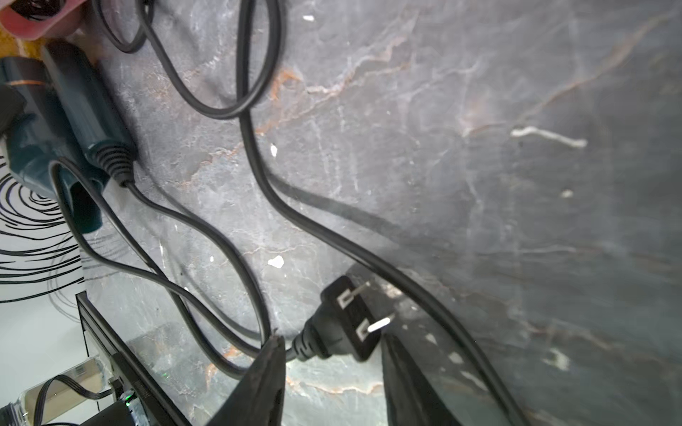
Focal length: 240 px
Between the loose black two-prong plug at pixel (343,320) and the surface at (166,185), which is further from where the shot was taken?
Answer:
surface at (166,185)
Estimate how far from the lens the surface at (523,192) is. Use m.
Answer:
0.066
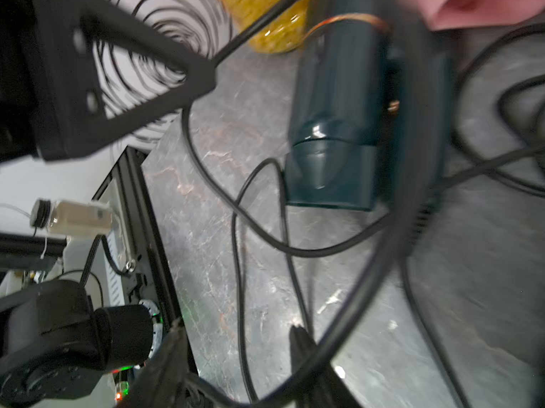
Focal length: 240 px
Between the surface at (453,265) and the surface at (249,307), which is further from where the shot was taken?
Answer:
surface at (249,307)
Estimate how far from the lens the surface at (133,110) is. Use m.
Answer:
0.101
